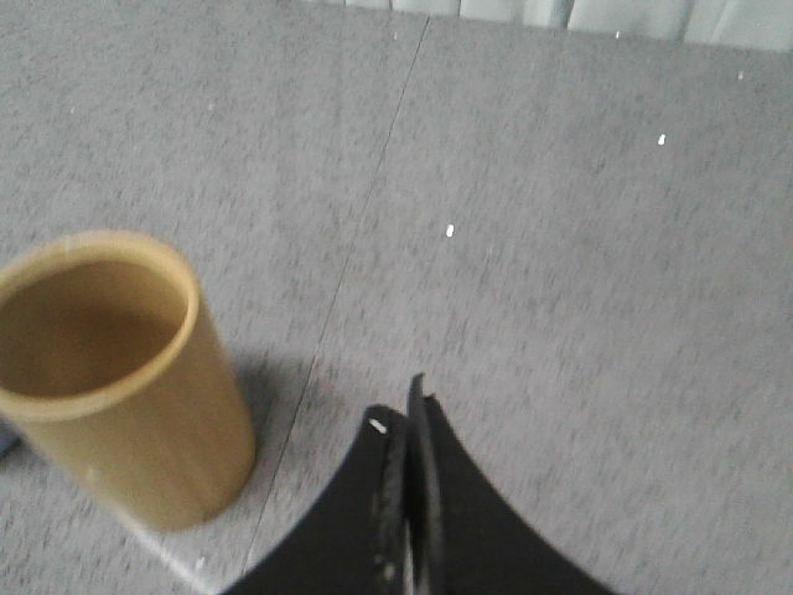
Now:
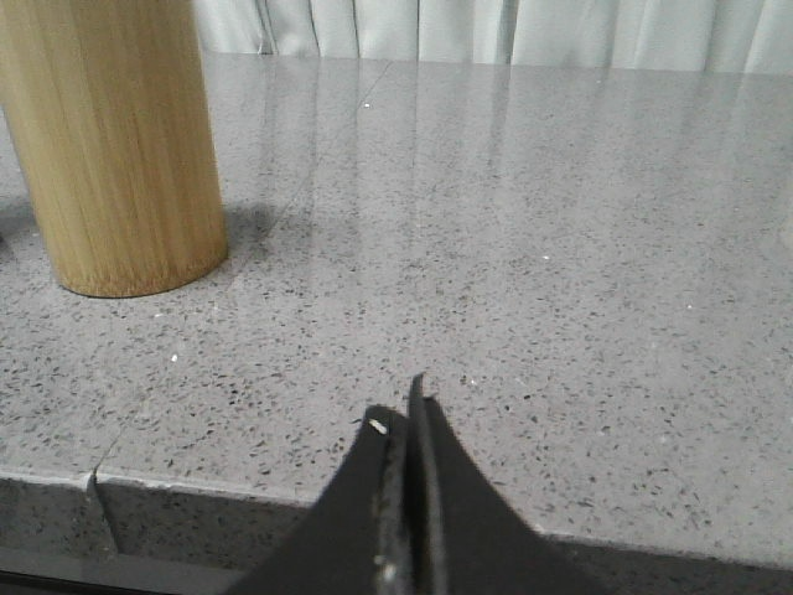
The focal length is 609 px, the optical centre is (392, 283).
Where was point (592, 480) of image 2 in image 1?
out of view
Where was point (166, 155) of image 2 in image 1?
[195, 459]
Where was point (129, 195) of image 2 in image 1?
[163, 492]
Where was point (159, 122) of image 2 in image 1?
[186, 445]
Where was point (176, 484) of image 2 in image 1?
out of view
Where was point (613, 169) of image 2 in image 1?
[657, 289]
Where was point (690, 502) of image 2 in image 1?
out of view
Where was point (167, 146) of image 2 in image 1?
[196, 453]
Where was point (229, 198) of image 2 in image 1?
[256, 342]
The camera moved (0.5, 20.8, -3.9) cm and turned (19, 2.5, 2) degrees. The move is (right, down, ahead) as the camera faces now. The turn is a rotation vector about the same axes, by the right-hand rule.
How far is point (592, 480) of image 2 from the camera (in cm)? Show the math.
Match in image 1: out of view, so can't triangulate
Depth by eye ≈ 18.8 cm
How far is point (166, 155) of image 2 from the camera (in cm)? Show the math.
Match in image 1: (195, 459)
Lens distortion: small
Without the rotation = (195, 459) rotated by (-19, -2.5, -2) degrees = (138, 726)
Shift in y = 726 − 155 = 571 px
Pixels from centre = 726 − 283 = 443 px
Depth = (focal length × move down − pixels from centre × move ahead) / shift = (609 × 20.8 − 443 × (-3.9)) / 571 = (12667.2 − (-1727.7)) / 571 = 14394.9 / 571 = 25.2 cm
